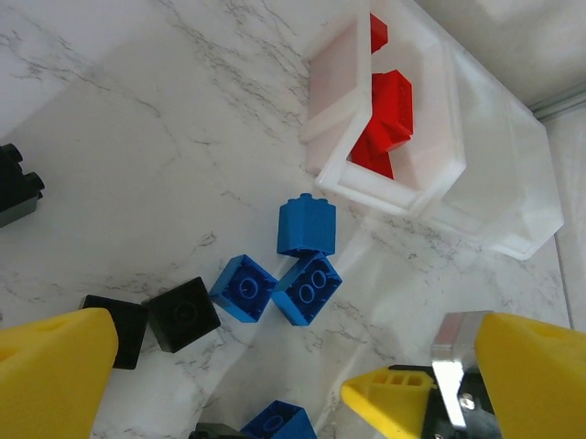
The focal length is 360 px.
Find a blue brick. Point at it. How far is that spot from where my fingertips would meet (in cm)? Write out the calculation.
Where the fingertips would meet: pixel (295, 329), depth ≈ 9.5 cm
Blue brick: pixel (306, 219), depth ≈ 25.7 cm
Forward = object depth - fingertip depth = 25.7 - 9.5 = 16.2 cm
Right of the fingertips ≈ 0.9 cm
Down from the fingertips ≈ -2.9 cm
Straight-line distance = sqrt(forward^2 + right^2 + down^2) = sqrt(16.2^2 + 0.9^2 + (-2.9)^2) = 16.5 cm
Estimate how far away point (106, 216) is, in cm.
20.8
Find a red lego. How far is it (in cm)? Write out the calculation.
Position in the image: (379, 32)
Opposite edges: (378, 18), (379, 48)
Apparent size = sqrt((379 - 378)^2 + (48 - 18)^2) = 30 px
True size ≈ 2.5 cm
Depth = focal length * true size / apparent size = 360 * 2.5 / 30 = 30.0 cm
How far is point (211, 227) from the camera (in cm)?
24.7
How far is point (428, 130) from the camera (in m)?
0.34
